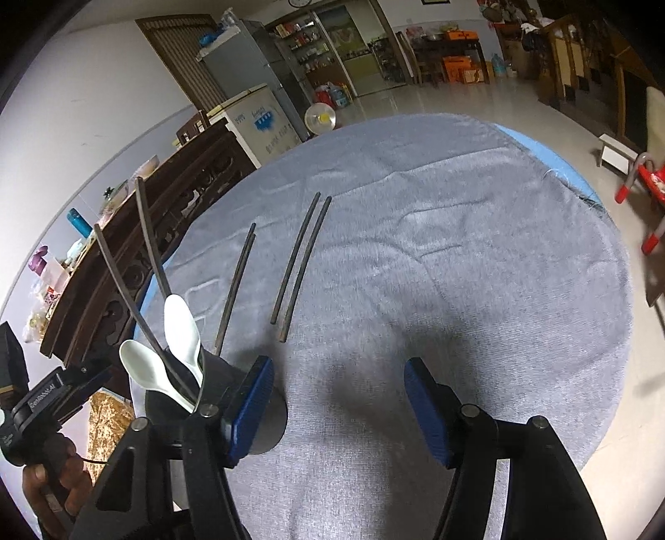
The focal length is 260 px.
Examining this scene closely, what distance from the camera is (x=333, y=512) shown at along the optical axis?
0.14 metres

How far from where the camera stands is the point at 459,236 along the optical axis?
9.66 inches

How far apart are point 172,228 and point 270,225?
0.40m

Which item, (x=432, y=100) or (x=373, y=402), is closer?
(x=373, y=402)

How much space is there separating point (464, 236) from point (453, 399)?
21.2cm

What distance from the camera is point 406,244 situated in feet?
0.88

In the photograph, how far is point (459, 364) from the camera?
0.18 meters

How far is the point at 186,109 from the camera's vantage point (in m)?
1.62

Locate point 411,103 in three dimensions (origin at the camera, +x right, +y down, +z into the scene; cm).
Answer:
(89.9, -229.5, 236.3)

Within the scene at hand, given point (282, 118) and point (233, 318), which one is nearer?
point (233, 318)

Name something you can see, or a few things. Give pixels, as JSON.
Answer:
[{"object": "holder", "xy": [270, 416]}]

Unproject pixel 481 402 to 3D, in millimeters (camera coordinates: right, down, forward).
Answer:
(105, 80, 153)

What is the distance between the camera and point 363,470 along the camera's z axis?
158mm

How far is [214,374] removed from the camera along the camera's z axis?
0.483 ft

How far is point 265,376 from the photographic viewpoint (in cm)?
10.0

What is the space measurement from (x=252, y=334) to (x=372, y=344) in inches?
5.67

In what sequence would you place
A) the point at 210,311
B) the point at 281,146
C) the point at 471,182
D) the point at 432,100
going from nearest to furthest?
the point at 471,182 < the point at 210,311 < the point at 281,146 < the point at 432,100

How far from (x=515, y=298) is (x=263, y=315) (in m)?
0.27
